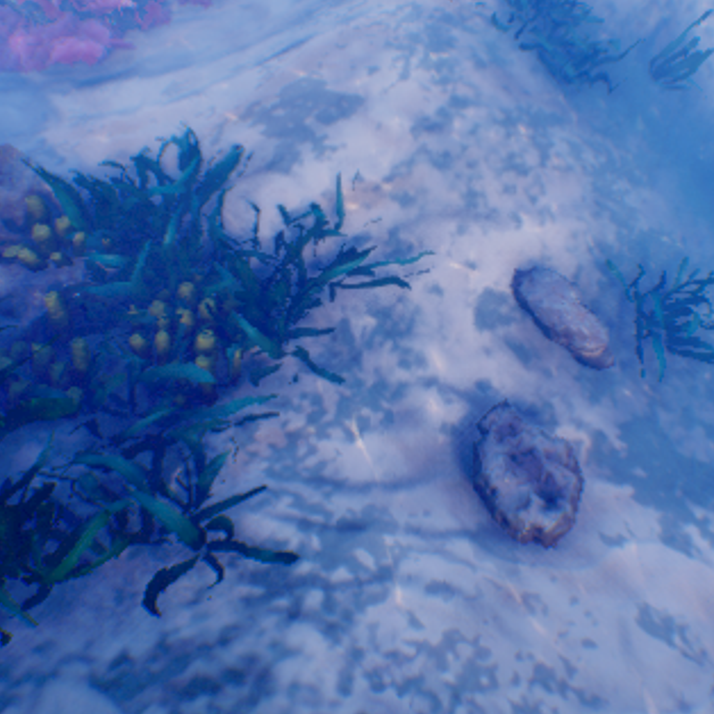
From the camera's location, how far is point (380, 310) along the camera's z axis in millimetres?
7298

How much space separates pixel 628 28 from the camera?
10.1 metres

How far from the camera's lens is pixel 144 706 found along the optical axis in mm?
4268

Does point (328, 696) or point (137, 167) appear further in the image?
point (137, 167)

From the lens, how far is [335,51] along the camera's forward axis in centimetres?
862

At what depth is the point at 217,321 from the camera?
21.2 feet

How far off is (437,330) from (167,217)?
2974mm

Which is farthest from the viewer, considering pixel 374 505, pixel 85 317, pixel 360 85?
pixel 360 85

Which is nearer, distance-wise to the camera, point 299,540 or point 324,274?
point 299,540

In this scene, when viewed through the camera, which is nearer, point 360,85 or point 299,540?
point 299,540

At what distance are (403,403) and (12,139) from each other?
20.2 feet

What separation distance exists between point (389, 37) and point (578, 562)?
639 centimetres

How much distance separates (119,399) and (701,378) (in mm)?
6170

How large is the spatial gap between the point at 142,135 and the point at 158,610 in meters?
6.10

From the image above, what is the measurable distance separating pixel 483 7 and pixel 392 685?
27.3 feet

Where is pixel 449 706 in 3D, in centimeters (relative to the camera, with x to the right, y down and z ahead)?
(58, 209, 464)

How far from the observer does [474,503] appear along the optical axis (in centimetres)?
634

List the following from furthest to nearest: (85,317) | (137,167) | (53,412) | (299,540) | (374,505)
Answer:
(137,167)
(85,317)
(374,505)
(299,540)
(53,412)

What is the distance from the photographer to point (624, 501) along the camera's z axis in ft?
22.6

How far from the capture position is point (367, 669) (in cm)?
473

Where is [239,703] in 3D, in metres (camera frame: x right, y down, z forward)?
(-0.64, 1.91, 4.35)

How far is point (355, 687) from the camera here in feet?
15.1

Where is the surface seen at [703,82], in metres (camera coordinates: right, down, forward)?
(5.31, -4.20, 10.45)
